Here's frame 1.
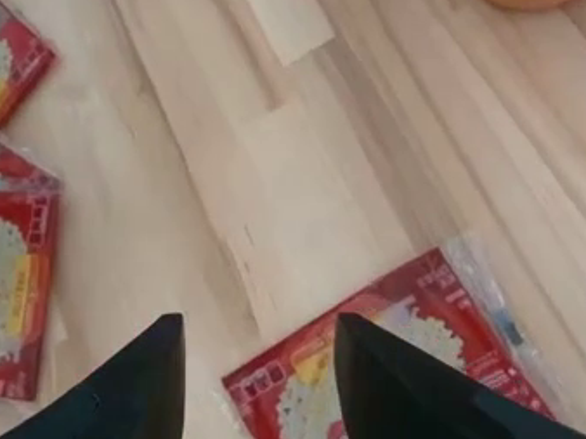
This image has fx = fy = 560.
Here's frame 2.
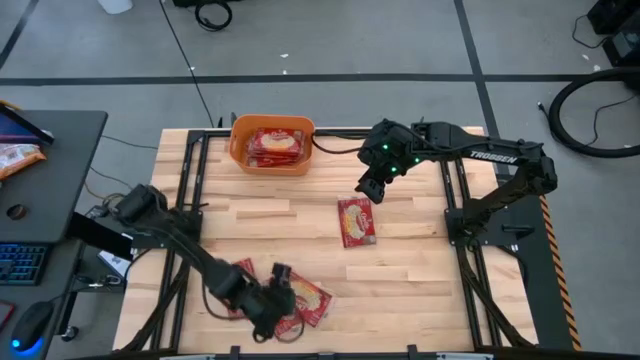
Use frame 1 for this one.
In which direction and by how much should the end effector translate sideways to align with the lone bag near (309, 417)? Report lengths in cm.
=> 5 centimetres right
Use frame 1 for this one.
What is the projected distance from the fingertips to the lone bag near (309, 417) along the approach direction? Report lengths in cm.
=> 19 centimetres
